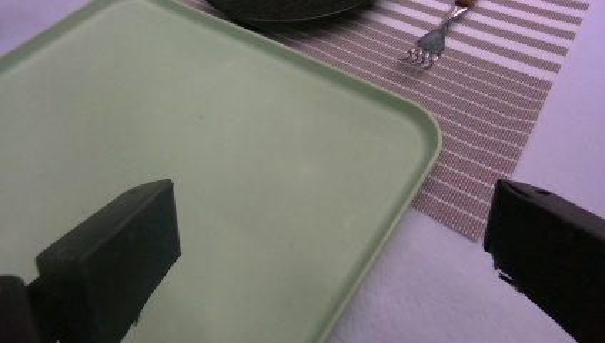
How much larger is the depth of pixel column 219, row 120 than that of pixel column 240, row 187? I need it in centimeters. No need to be exact. Tell me briefly.
=> Roughly 3 centimetres farther from the camera.
does pixel column 363, row 167 exceed 37 centimetres in distance from the camera
True or false?
=> False
What's the camera's distance to pixel column 505, row 243? I need it in centimeters. No need to be exact. Answer in a sentence.
=> Its depth is about 8 centimetres.
how far past pixel column 277, row 219 is pixel column 183, row 112, depth-wise
I need it in centimeters. No need to be exact. Answer in a sentence.
=> It's 5 centimetres farther away.
Is pixel column 500, row 36 more distant from the camera than 10 centimetres? True or false?
=> True
Not the pixel distance, the real one: how far is pixel column 277, row 219 from pixel column 363, row 167? I need it in centimeters. No need to be exact. Answer in a sentence.
=> It's about 7 centimetres.
